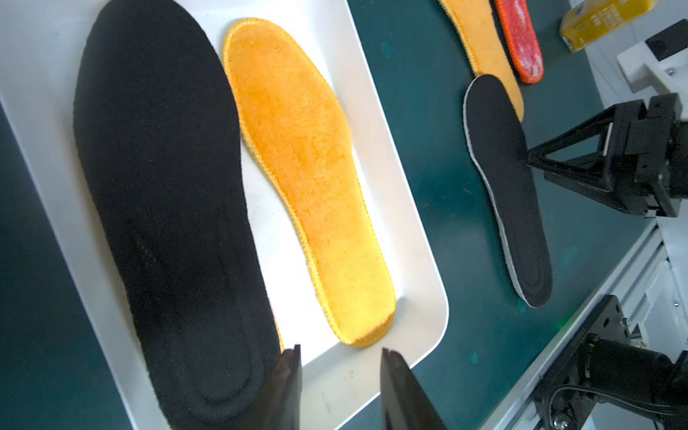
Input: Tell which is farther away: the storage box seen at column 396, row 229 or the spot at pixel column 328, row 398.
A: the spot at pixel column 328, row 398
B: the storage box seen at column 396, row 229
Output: B: the storage box seen at column 396, row 229
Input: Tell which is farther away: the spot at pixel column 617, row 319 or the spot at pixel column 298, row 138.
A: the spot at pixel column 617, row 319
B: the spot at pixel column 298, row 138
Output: A: the spot at pixel column 617, row 319
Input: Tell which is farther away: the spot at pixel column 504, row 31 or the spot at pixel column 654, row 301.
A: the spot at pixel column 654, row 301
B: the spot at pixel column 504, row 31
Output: A: the spot at pixel column 654, row 301
